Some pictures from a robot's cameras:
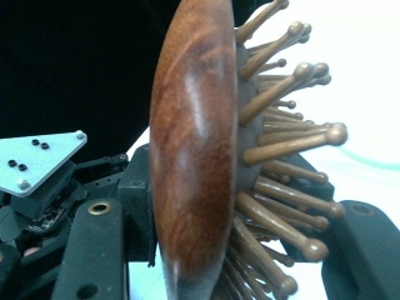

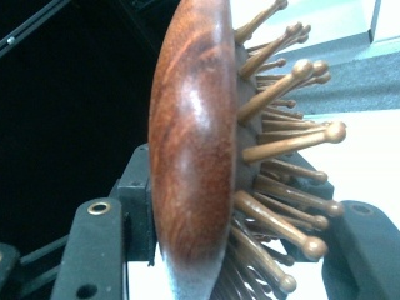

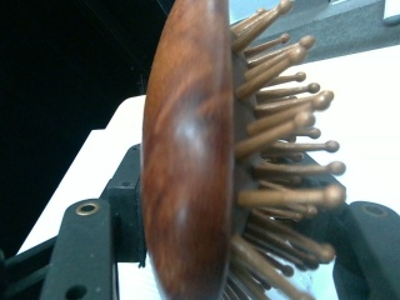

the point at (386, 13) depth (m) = 1.105
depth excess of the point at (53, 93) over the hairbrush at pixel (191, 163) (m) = 1.047
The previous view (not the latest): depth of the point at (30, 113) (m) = 1.041
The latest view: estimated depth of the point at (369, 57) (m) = 0.303
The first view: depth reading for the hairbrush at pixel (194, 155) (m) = 0.056
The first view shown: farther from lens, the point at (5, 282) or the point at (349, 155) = point at (349, 155)
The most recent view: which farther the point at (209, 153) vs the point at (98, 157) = point at (98, 157)
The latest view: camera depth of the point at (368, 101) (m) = 0.273
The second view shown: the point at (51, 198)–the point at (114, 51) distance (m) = 0.721
